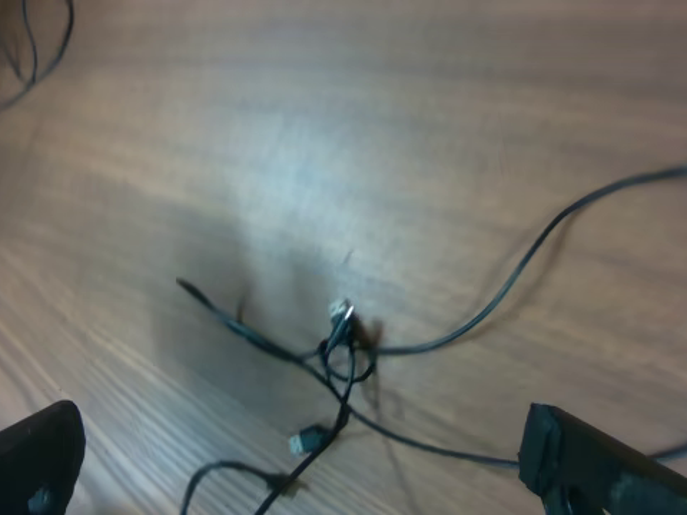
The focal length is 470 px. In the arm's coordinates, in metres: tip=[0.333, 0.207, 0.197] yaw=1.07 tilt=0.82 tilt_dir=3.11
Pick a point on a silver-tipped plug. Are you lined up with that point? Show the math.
Silver-tipped plug: at (339, 311)
Going straight down, the gripper lands at: (462, 405)
Gap right in the image ≈ -0.078 m
Gap up in the image ≈ 0.062 m
Image right, in the arm's axes = (cos(yaw), sin(yaw)) = (cos(1.07), sin(1.07)) = (0.480, 0.877)
Image up, in the arm's axes = (-sin(yaw), cos(yaw)) = (-0.877, 0.480)
Move = gap right × image right + gap up × image up = -0.078 × (0.480, 0.877) + 0.062 × (-0.877, 0.480) = (-0.092, -0.039) m
Goal = tip + move = (0.333, 0.207) + (-0.092, -0.039) = (0.241, 0.168) m
Length of the move = √((-0.092)² + (-0.039)²) = 0.100 m
Lined up (within 0.02 m)? 0.100 ≥ 0.02, so no
